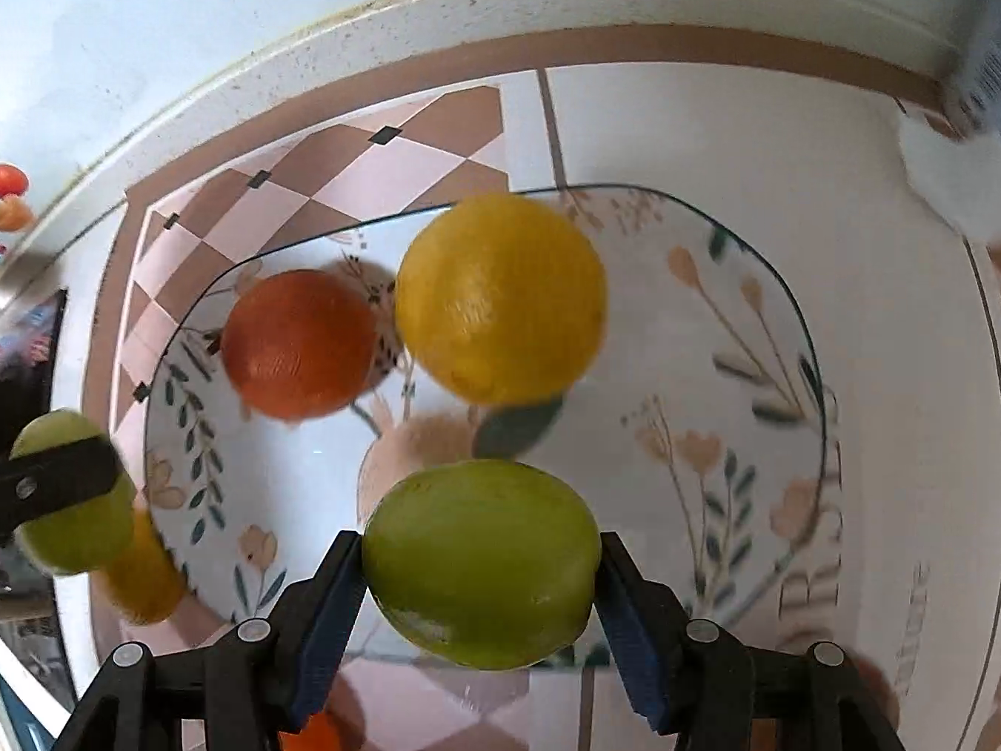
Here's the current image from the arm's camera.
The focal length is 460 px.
The vertical direction in the picture that takes the yellow fruit at (141, 575) to the yellow lemon is up.
toward the yellow lemon, the camera-relative depth direction for the yellow fruit at (141, 575): closer
Horizontally in the image, the yellow lemon is, relative to the yellow fruit at (141, 575), to the right.
